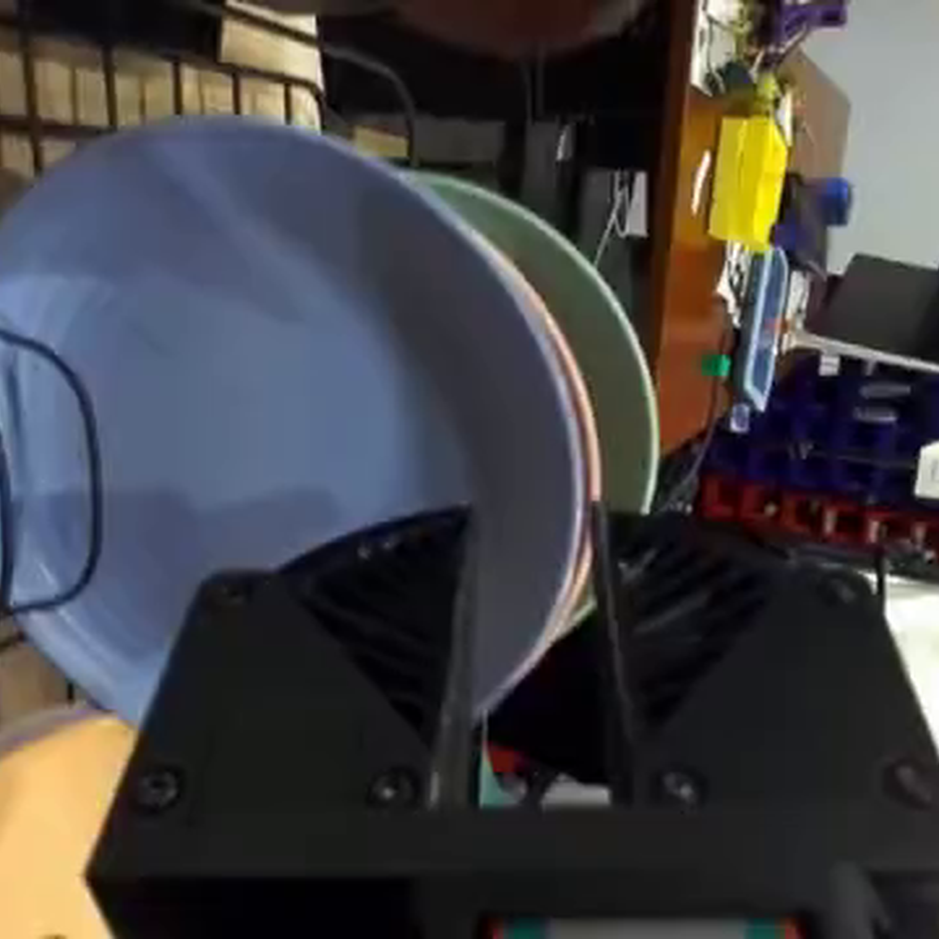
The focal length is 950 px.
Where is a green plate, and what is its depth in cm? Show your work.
Position in the image: (598, 329)
Edges: (486, 189), (656, 473)
Span in pixels = sqrt((656 - 486)^2 + (473 - 189)^2) = 331 px
Physical span ≈ 10.5 cm
Distance = focal length * physical span / span in pixels = 950 * 10.5 / 331 = 30.1 cm
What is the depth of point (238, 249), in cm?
24.6
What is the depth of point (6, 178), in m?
0.270
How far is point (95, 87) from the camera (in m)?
0.292
